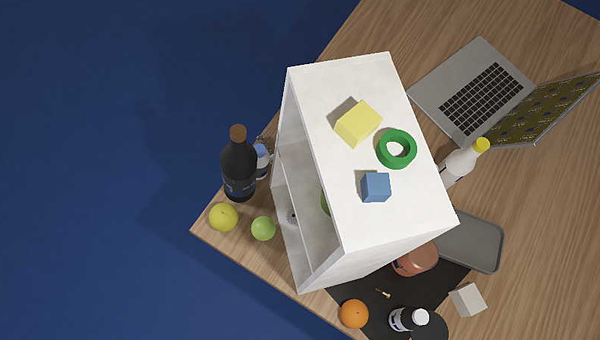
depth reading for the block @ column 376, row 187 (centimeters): 51.7
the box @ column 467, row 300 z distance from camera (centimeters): 94.8
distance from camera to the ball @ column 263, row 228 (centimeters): 94.7
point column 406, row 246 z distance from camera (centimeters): 62.8
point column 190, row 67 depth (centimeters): 218.0
